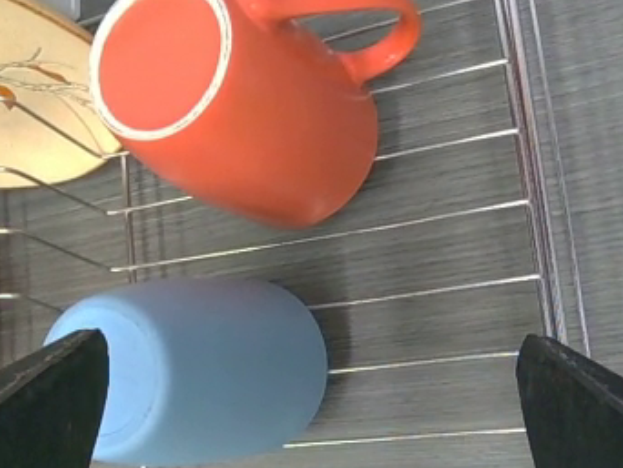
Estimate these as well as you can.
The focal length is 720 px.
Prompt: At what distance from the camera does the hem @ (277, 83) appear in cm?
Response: Not in the image.

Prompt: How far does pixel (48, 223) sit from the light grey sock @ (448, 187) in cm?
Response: Light grey sock not visible.

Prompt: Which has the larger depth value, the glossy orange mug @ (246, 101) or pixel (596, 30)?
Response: Pixel (596, 30).

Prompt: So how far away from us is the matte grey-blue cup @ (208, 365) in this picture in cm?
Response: 22.6 cm.

